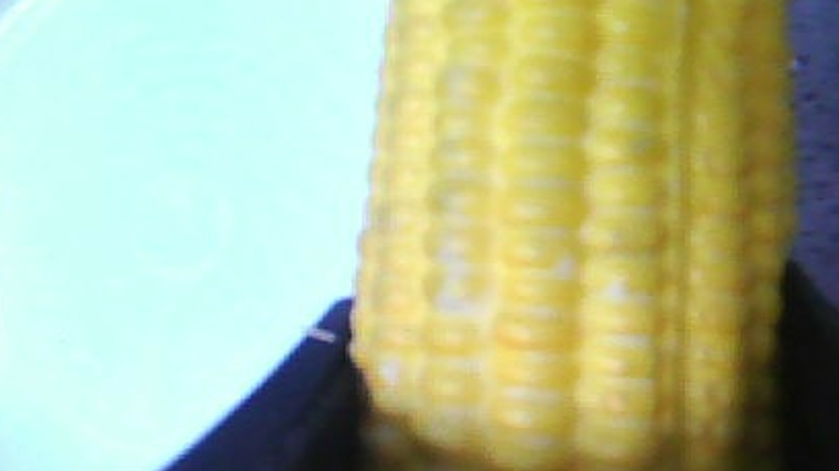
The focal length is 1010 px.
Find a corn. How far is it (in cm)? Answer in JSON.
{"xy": [578, 229], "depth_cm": 8.7}
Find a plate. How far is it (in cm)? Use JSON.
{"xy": [144, 44], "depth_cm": 26.0}
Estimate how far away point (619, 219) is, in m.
0.088
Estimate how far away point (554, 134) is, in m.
0.089
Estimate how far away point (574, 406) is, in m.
0.084
